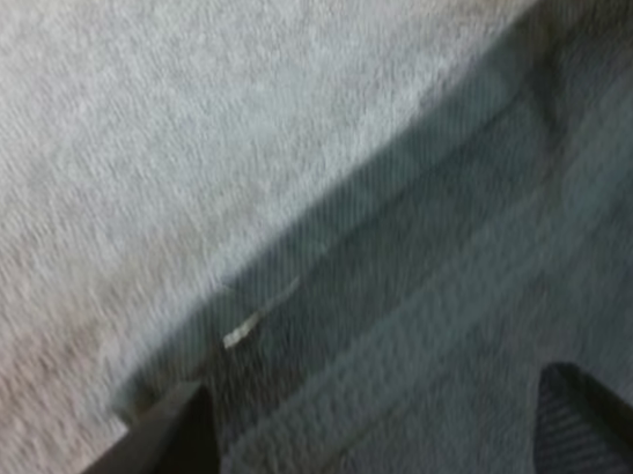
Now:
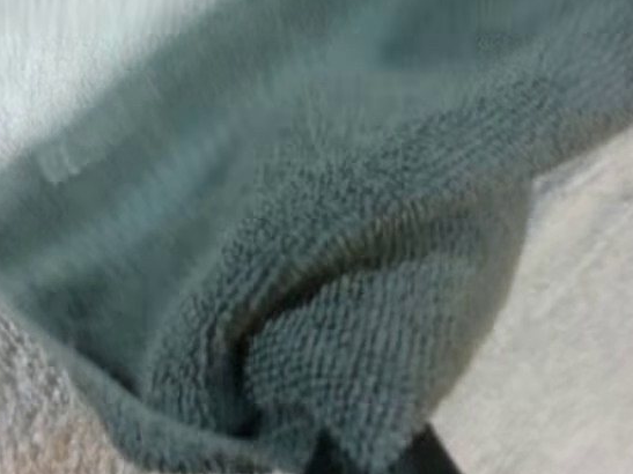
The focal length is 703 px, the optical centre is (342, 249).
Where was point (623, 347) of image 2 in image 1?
out of view
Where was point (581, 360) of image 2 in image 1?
out of view
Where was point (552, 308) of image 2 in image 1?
out of view
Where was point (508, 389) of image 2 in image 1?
out of view
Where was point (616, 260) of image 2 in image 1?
out of view
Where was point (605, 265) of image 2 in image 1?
out of view
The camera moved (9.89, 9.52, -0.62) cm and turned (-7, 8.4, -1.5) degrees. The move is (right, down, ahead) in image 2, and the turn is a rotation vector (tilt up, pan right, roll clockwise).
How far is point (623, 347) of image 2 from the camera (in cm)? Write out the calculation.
Same point in image 1: out of view, so can't triangulate
Depth by eye ~ 28.3 cm
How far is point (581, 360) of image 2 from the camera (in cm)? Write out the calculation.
Same point in image 1: out of view, so can't triangulate
Depth by eye ~ 27.7 cm
